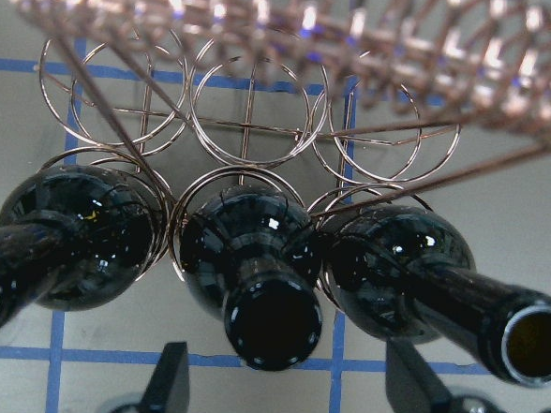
<question>A rope from the camera is just long enough to reach the coiled handle. Would it reach the wine too?</question>
<answer>no</answer>
<question>To make 'the coiled handle is ___ the camera than the wine' true, which would you put in the blank, farther from or closer to?</question>
<answer>closer to</answer>
